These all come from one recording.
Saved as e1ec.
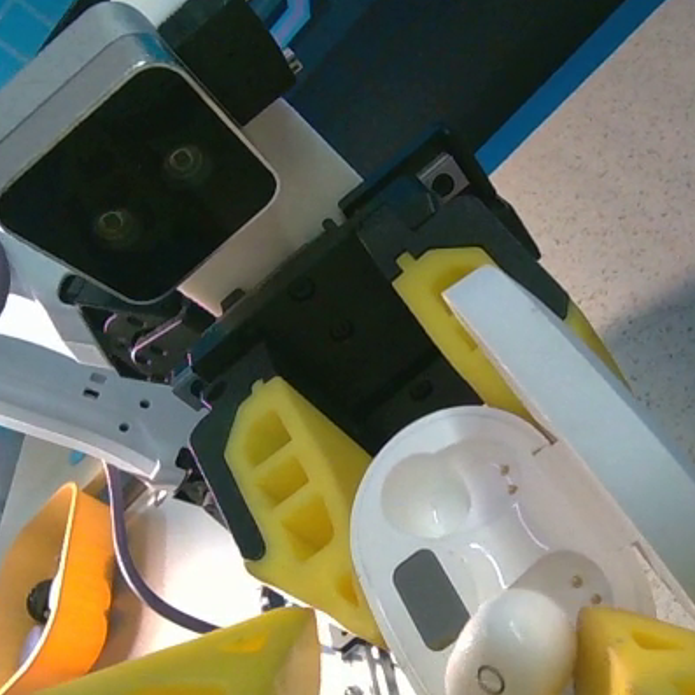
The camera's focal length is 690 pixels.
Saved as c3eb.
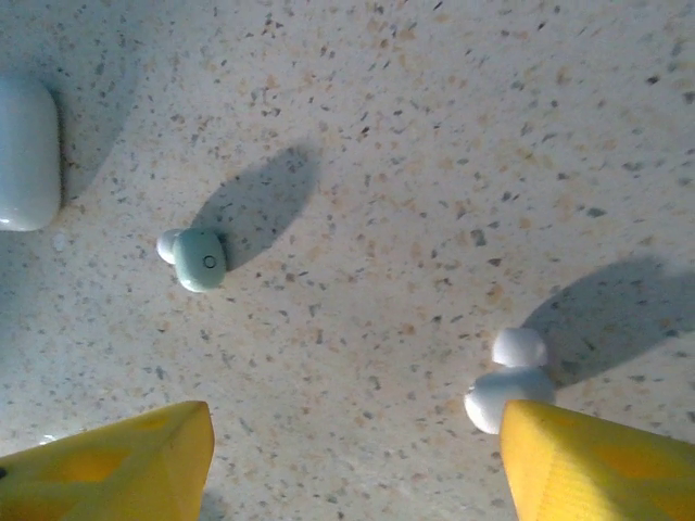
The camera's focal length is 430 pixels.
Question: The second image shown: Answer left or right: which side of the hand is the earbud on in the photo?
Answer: Left

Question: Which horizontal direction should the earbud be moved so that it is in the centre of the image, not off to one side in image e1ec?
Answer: Left

